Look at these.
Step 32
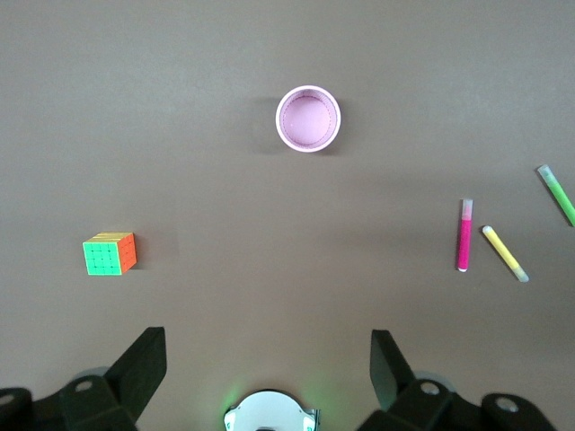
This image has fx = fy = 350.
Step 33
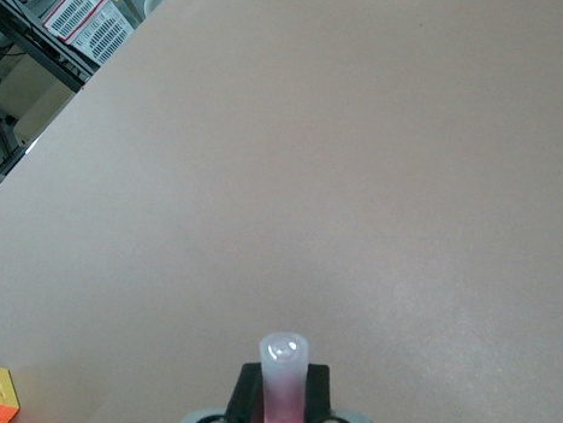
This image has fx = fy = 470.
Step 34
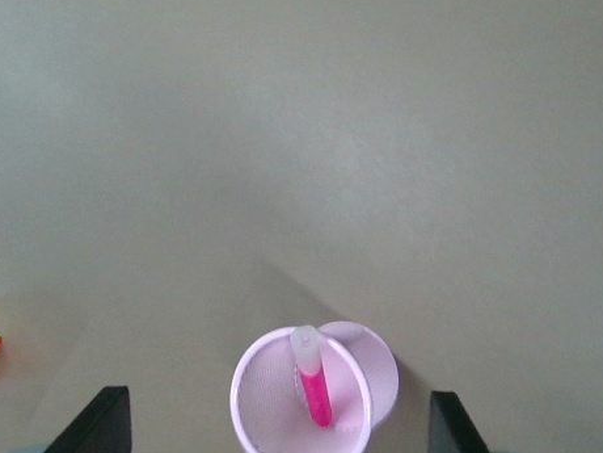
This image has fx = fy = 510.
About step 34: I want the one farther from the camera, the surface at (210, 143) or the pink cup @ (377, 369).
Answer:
the surface at (210, 143)
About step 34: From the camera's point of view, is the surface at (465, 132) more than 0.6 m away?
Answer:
nope
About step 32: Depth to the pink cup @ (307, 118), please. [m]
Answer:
0.569 m
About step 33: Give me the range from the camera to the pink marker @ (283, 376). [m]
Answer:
0.147 m
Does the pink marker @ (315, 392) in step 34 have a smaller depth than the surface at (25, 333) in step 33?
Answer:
yep
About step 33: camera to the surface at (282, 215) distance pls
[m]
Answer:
0.401 m
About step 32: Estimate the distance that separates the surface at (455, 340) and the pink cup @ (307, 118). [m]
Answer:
0.506 m
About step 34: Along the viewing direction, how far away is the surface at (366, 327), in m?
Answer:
0.384 m
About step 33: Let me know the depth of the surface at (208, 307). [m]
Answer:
0.395 m
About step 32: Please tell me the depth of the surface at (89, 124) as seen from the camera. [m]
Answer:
0.587 m
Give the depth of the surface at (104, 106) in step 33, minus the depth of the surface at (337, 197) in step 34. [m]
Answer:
0.267 m
